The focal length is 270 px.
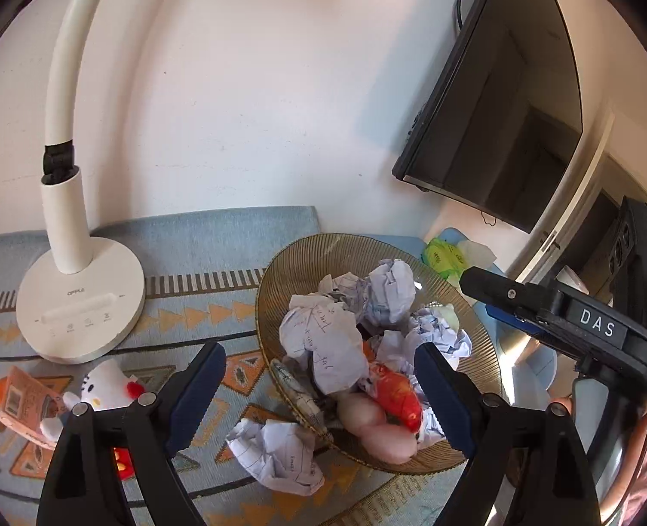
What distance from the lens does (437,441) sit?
0.17 meters

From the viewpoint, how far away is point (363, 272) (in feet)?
1.06

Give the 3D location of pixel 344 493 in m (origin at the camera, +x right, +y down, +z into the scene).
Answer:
(0.018, 0.184, 0.151)

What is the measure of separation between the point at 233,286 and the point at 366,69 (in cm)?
31.8

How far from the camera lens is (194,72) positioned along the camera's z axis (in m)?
0.19

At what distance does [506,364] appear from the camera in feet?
1.20

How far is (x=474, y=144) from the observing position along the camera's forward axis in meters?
0.31

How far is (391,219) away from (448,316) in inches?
12.88

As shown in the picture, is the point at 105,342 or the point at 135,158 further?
the point at 135,158

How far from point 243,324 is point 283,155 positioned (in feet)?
0.69

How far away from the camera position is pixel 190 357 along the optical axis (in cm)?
19.9

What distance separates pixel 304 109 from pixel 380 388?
0.994 ft

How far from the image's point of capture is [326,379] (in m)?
0.16

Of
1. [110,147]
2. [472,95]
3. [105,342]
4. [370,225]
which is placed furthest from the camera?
[370,225]

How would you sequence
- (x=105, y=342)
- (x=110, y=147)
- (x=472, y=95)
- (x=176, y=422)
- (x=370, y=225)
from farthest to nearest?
1. (x=370, y=225)
2. (x=472, y=95)
3. (x=110, y=147)
4. (x=105, y=342)
5. (x=176, y=422)

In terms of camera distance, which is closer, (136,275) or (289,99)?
(136,275)

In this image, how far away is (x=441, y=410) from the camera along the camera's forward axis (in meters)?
0.08

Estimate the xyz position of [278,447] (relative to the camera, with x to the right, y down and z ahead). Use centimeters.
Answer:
(-3.1, 13.2, 15.4)

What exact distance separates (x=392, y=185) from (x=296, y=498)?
1.532 ft

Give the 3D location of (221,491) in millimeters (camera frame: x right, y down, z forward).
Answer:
(-71, 161, 124)

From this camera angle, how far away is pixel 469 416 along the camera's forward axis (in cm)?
6.0

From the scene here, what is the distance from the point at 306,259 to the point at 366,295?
0.07 meters

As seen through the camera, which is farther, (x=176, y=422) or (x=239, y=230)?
(x=239, y=230)
